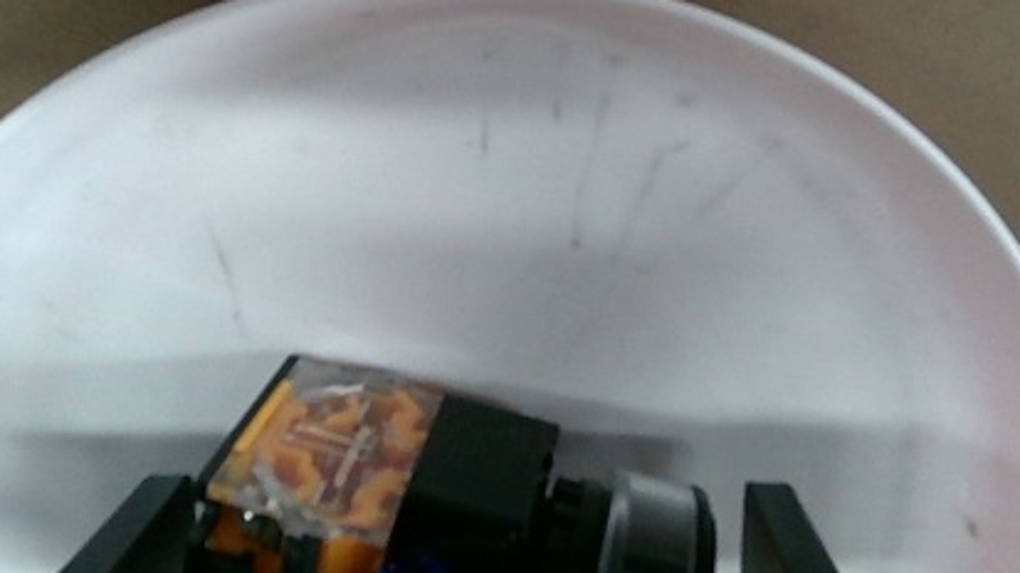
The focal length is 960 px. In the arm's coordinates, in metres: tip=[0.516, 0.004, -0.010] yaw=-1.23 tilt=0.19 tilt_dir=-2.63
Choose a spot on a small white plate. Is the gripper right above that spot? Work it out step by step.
Small white plate: pixel (487, 156)
Spot straight below the gripper: (479, 508)
Offset right in the picture ≈ 0.003 m
Offset up in the picture ≈ 0.066 m
Picture right, in the arm's axes = (cos(yaw), sin(yaw)) = (cos(-1.23), sin(-1.23)) = (0.334, -0.942)
Picture up, in the arm's axes = (-sin(yaw), cos(yaw)) = (0.942, 0.334)
Move = offset right × picture right + offset up × picture up = 0.003 × (0.334, -0.942) + 0.066 × (0.942, 0.334) = (0.063, 0.019) m
Goal = tip + move = (0.516, 0.004) + (0.063, 0.019) = (0.579, 0.023) m
Distance to move = √(0.063² + 0.019²) = 0.066 m
Lined up (within 0.02 m)? 0.066 ≥ 0.02, so no
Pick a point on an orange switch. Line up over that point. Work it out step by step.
Orange switch: pixel (435, 539)
Spot straight below the gripper: (479, 508)
Offset right in the picture ≈ -0.004 m
Offset up in the picture ≈ 0.024 m, ignoring height (the point only appears below the landing spot because of the viewpoint)
Picture right, in the arm's axes = (cos(yaw), sin(yaw)) = (cos(-1.23), sin(-1.23)) = (0.334, -0.942)
Picture up, in the arm's axes = (-sin(yaw), cos(yaw)) = (0.942, 0.334)
Move = offset right × picture right + offset up × picture up = -0.004 × (0.334, -0.942) + 0.024 × (0.942, 0.334) = (0.021, 0.012) m
Goal = tip + move = (0.516, 0.004) + (0.021, 0.012) = (0.537, 0.016) m
Distance to move = √(0.021² + 0.012²) = 0.024 m
Lined up to begin with (within 0.02 m)? 0.024 ≥ 0.02, so no
